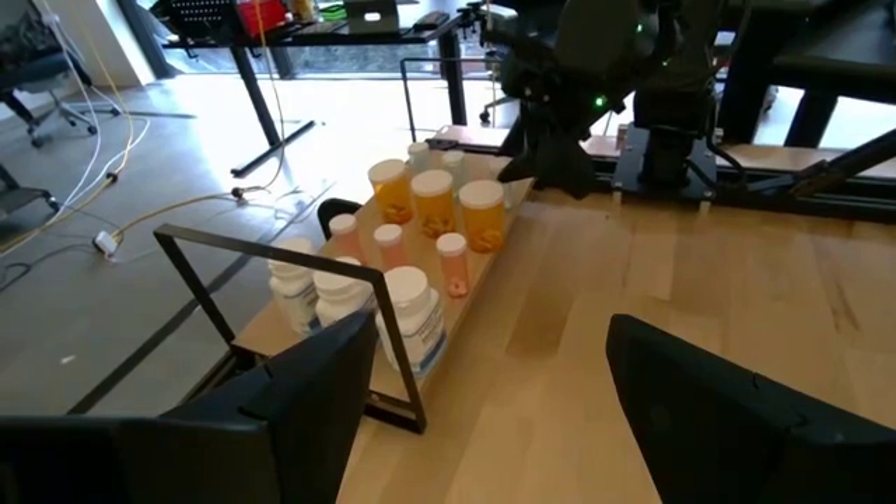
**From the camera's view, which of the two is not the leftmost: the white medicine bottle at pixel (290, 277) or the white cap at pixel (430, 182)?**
the white cap

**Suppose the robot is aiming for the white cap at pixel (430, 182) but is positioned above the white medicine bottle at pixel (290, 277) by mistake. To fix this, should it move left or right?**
right

